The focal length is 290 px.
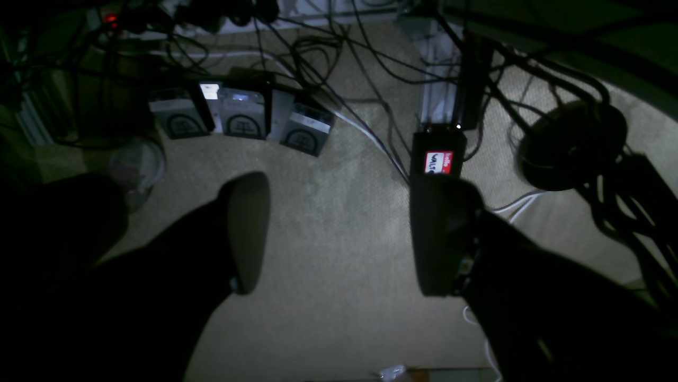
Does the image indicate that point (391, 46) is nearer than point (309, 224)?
Yes

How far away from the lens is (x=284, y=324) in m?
1.040

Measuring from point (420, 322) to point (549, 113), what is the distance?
73.6 centimetres

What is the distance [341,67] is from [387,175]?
0.255 meters

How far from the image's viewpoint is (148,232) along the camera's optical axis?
0.822m

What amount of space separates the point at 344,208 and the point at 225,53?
1.372ft

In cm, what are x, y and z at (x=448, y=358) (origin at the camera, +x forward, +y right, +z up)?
(110.5, 40.1, -63.5)

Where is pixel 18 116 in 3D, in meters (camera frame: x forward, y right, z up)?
(0.528, -0.614, 0.146)

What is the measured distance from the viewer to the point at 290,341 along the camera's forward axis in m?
1.107

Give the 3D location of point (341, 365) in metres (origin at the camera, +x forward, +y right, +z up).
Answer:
(1.191, -0.014, -0.710)

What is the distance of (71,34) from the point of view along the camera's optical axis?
500mm

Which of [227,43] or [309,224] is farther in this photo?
[309,224]

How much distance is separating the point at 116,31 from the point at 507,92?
2.327 feet

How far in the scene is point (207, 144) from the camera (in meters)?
0.650

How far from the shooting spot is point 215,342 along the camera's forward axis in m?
1.148

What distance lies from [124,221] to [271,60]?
0.457 m

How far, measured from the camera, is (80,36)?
1.652 feet

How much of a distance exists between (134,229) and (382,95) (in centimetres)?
78.0

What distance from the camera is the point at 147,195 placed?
69.8cm

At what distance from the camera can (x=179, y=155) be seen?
67.0cm
